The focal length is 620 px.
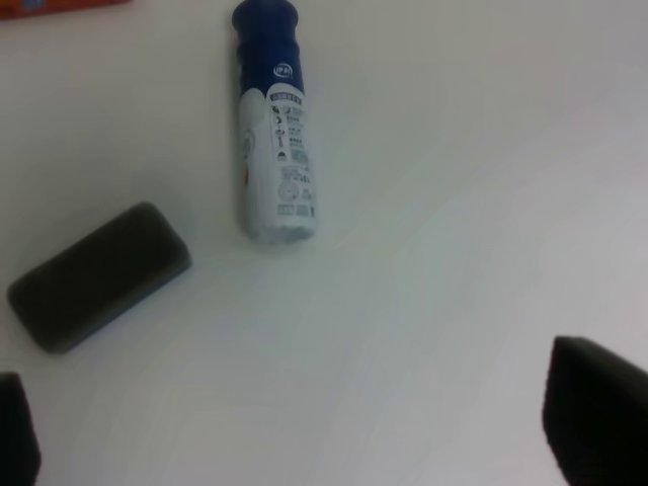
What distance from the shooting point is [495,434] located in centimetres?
42.1

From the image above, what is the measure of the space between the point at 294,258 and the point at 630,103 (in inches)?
11.50

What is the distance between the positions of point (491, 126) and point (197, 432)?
12.20 inches

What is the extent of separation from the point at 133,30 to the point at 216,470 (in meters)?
0.33

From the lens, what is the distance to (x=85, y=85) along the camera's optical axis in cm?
46.7

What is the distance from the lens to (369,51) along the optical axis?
49.0 cm

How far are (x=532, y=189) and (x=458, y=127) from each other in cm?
7.3

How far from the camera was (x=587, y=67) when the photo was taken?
498mm

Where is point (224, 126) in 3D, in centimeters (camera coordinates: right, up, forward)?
(-7.9, 9.8, 46.7)

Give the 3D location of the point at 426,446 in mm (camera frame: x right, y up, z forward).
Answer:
(64, -126, 417)

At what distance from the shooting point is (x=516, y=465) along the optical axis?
0.42 metres

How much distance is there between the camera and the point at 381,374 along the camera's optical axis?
427 mm

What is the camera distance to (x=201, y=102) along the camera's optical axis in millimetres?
470

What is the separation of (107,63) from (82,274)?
0.556 ft

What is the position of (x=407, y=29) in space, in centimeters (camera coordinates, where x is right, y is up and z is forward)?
(6.1, 18.0, 49.7)

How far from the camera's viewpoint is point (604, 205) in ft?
1.54

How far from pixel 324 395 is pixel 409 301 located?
8.9 cm

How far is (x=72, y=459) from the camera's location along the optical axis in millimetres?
401
